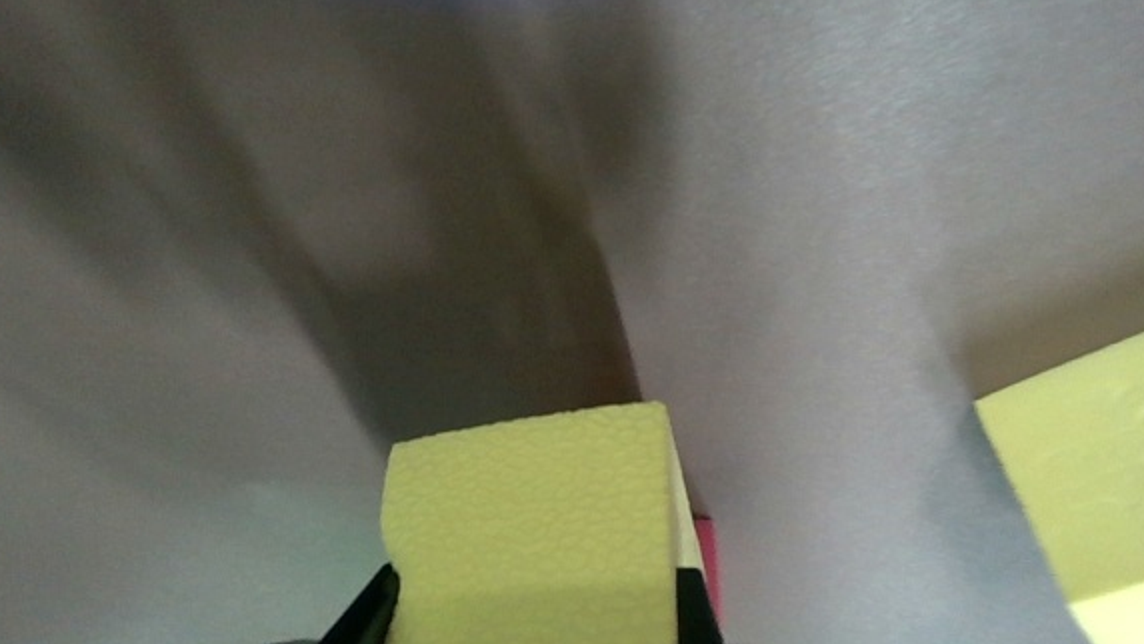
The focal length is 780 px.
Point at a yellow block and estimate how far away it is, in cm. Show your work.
Location: (527, 571)
Endpoints: (397, 605), (677, 605)
Size in pixels = 677 − 397 = 280 px
Physical size ≈ 4.8 cm
Distance from the camera = focal length × physical size / size in pixels = 780 × 4.8 / 280 = 13.4 cm
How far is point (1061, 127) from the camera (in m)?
0.152
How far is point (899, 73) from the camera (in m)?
0.147
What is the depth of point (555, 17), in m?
0.144
